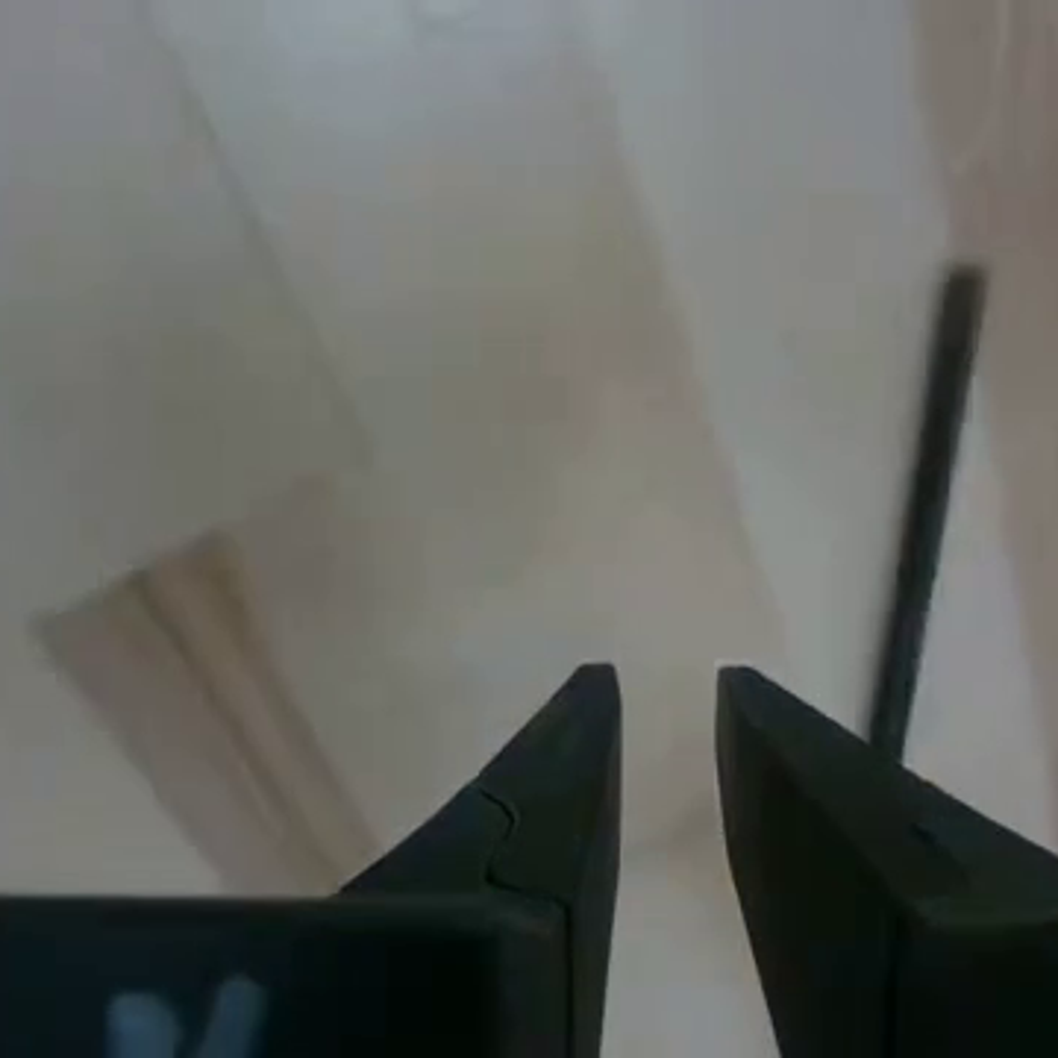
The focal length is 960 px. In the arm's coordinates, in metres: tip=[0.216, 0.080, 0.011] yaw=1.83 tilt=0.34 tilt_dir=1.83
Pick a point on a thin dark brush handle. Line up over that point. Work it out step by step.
Thin dark brush handle: pixel (962, 295)
Spot straight below the gripper: (587, 602)
Gap right in the image ≈ 0.060 m
Gap up in the image ≈ 0.039 m
Image right, in the arm's axes = (cos(yaw), sin(yaw)) = (cos(1.83), sin(1.83)) = (-0.256, 0.967)
Image up, in the arm's axes = (-sin(yaw), cos(yaw)) = (-0.967, -0.256)
Move = gap right × image right + gap up × image up = 0.060 × (-0.256, 0.967) + 0.039 × (-0.967, -0.256) = (-0.053, 0.048) m
Target = tip + move = (0.216, 0.080) + (-0.053, 0.048) = (0.163, 0.128) m
Distance to move = √((-0.053)² + 0.048²) = 0.072 m
Lined up to begin with (within 0.02 m)? 0.072 ≥ 0.02, so no
